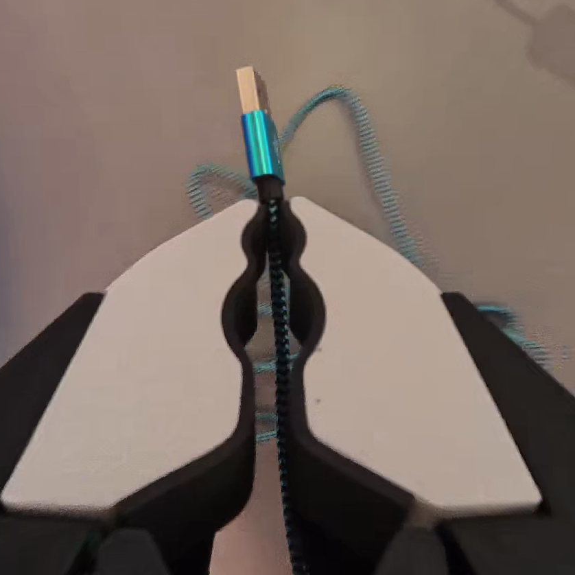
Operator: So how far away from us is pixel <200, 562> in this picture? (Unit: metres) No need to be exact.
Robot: Close to 0.23 m.
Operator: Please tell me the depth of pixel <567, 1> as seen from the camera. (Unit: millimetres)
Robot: About 249 mm.
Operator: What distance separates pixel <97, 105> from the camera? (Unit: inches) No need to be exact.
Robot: Looks like 9 in.
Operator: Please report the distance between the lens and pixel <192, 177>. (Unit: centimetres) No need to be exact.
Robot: I'd estimate 24 cm.
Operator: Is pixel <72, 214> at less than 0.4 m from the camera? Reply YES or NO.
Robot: YES
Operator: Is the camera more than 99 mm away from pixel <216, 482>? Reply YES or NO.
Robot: NO
